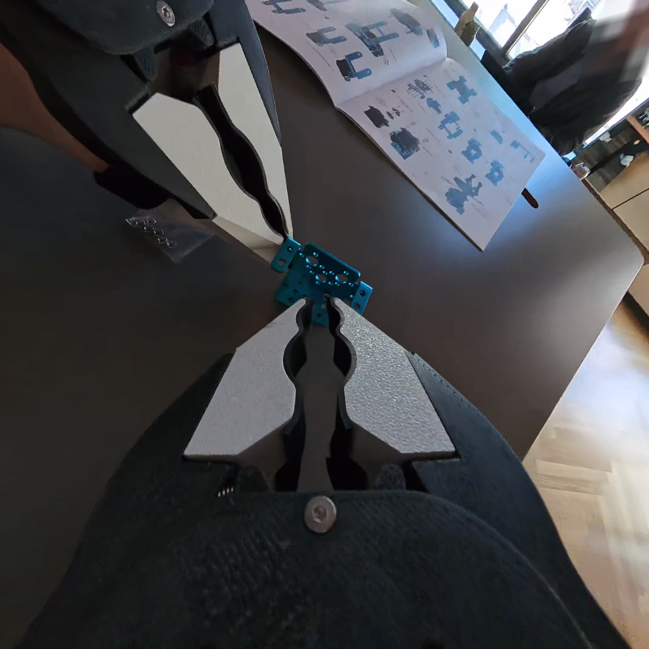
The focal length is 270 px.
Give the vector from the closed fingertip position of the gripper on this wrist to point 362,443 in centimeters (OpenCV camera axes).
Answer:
(1.1, 4.3, -8.4)

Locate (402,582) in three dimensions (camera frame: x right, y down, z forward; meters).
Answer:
(0.012, 0.040, 0.042)

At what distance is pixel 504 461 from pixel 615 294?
0.43 meters

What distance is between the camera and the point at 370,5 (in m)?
0.36

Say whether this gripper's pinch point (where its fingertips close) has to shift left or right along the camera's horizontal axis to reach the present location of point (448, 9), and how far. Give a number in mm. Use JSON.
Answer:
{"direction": "right", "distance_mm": 1180}

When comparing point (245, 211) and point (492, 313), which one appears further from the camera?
point (492, 313)

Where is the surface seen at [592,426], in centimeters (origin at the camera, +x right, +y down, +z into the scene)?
(175.6, 67.0, 178.5)

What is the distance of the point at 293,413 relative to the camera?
0.243 feet

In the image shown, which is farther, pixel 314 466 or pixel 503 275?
pixel 503 275

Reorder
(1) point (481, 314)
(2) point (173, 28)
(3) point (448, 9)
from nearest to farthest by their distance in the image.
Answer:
1. (2) point (173, 28)
2. (1) point (481, 314)
3. (3) point (448, 9)

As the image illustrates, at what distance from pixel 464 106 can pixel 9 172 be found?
0.48 meters

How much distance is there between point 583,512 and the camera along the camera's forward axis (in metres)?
1.52

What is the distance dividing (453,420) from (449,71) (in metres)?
0.52

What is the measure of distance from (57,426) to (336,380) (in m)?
0.14

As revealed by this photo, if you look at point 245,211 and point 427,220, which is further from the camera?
point 427,220

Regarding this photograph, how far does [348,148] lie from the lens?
26.2 cm

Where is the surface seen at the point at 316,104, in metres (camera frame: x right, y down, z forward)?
(-0.008, -0.217, 0.269)

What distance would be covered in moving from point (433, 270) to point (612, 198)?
3035 millimetres

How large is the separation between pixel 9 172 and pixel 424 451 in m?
0.25

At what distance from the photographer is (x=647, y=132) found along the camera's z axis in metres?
2.12

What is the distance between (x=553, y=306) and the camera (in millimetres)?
289

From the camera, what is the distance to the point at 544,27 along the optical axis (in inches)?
90.57

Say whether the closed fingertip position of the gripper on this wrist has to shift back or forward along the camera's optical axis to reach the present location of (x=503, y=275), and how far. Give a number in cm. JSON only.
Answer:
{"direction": "forward", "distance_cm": 12.4}

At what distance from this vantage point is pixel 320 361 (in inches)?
7.06

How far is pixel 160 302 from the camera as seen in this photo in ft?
0.52

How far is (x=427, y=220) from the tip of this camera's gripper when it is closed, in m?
0.18

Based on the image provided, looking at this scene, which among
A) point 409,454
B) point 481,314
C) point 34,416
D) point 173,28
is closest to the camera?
point 409,454
